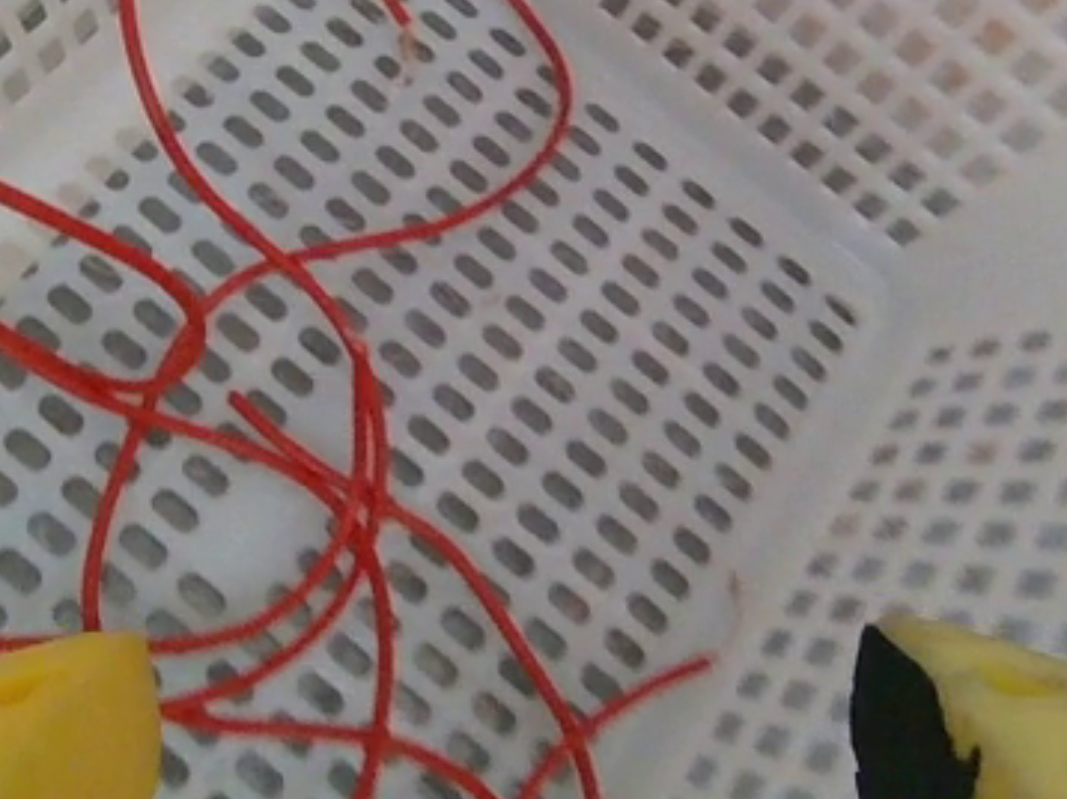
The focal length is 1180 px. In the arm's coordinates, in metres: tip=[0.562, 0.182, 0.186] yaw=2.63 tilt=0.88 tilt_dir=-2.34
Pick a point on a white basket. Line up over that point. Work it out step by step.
White basket: pixel (931, 278)
Where the gripper would land: (280, 716)
Error right in the image ≈ 0.155 m
Error up in the image ≈ 0.101 m
Image right, in the arm's axes = (cos(yaw), sin(yaw)) = (cos(2.63), sin(2.63)) = (-0.872, 0.490)
Image up, in the arm's axes = (-sin(yaw), cos(yaw)) = (-0.490, -0.872)
Move = error right × image right + error up × image up = 0.155 × (-0.872, 0.490) + 0.101 × (-0.490, -0.872) = (-0.185, -0.012) m
New position = tip + move = (0.562, 0.182) + (-0.185, -0.012) = (0.377, 0.170) m
Length of the move = √((-0.185)² + (-0.012)²) = 0.185 m
Lined up before moving (within 0.02 m)? 0.185 ≥ 0.02, so no
